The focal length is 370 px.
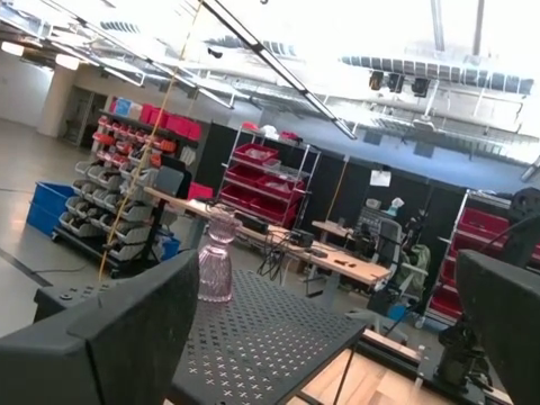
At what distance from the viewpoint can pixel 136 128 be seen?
2.919 meters

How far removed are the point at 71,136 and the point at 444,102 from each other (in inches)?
189.97

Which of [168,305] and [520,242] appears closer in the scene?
[168,305]

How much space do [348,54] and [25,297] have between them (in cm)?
338.0

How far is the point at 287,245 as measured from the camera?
2.205 metres

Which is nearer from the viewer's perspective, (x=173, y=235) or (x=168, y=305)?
(x=168, y=305)

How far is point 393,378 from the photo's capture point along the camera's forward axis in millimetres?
665

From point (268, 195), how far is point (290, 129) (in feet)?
3.649

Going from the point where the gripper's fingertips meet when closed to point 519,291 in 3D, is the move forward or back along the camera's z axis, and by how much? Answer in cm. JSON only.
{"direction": "back", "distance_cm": 3.2}

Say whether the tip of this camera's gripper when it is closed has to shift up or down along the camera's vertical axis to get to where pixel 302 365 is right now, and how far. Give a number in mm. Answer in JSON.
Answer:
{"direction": "down", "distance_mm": 125}

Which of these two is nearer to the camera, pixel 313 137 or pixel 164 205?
pixel 164 205

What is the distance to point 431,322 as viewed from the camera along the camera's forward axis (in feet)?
12.674

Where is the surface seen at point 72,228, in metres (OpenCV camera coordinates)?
(-1.672, 0.226, 3.228)

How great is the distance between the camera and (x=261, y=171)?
459.7cm

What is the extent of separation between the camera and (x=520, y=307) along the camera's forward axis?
0.248 feet

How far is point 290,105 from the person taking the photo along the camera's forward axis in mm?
4957

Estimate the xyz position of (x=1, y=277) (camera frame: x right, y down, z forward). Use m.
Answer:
(-1.676, 0.470, 2.403)

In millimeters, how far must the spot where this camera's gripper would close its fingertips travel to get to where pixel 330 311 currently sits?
414

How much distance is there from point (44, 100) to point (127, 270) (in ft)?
11.223

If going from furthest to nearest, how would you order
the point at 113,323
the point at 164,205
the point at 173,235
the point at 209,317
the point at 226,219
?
1. the point at 173,235
2. the point at 164,205
3. the point at 226,219
4. the point at 209,317
5. the point at 113,323

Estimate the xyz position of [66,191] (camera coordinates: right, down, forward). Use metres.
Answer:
(-1.834, -0.097, 3.449)

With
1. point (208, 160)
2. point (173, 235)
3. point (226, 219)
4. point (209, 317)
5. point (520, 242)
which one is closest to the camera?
point (209, 317)

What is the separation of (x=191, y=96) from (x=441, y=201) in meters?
3.524

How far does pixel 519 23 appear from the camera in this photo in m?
2.596

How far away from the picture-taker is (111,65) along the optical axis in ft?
16.563

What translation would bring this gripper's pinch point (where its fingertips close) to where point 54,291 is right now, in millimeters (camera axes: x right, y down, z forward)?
(-197, 54, 206)

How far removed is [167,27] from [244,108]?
4.449 ft
